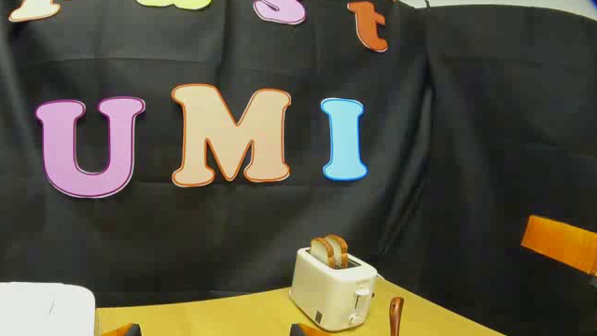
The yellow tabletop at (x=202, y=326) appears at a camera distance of 53.9 cm.
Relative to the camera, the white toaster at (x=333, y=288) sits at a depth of 55.0 cm.
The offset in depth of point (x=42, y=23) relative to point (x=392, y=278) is -39.4 cm.
